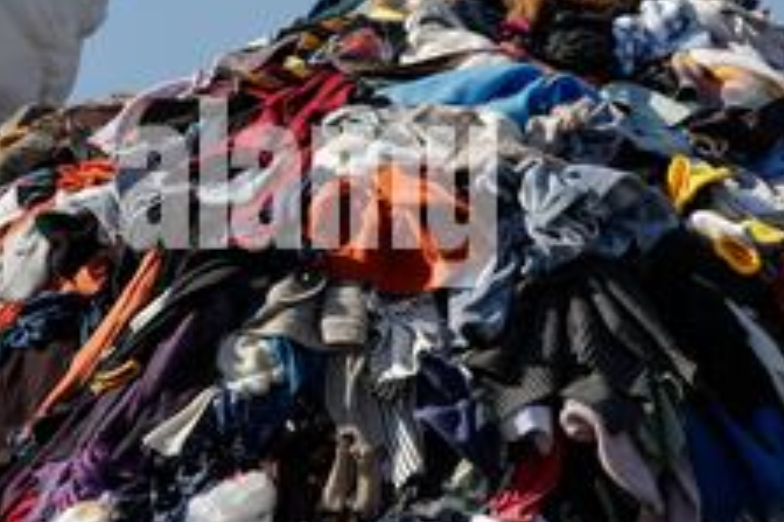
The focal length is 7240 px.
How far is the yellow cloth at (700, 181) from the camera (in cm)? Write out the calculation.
Opposite edges: (665, 175), (732, 175)
Actual size ≈ 13.6 cm
Size in the image = 732 - 665 = 67 px
Depth = focal length · actual size / size in the image = 7240 · 13.6 / 67 = 1469.6 cm
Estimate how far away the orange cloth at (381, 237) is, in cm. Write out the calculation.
Opposite edges: (308, 231), (471, 231)
Actual size ≈ 32.1 cm
Size in the image = 471 - 308 = 163 px
Depth = focal length · actual size / size in the image = 7240 · 32.1 / 163 = 1425.8 cm
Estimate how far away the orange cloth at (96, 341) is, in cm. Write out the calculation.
Opposite edges: (158, 251), (40, 420)
Actual size ≈ 41.7 cm
Size in the image = √((158 - 40)² + (420 - 251)²) = 206 px
Depth = focal length · actual size / size in the image = 7240 · 41.7 / 206 = 1465.6 cm
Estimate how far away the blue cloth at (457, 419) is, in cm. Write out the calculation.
Opposite edges: (423, 355), (486, 471)
Actual size ≈ 25.1 cm
Size in the image = √((486 - 423)² + (471 - 355)²) = 132 px
Depth = focal length · actual size / size in the image = 7240 · 25.1 / 132 = 1376.7 cm
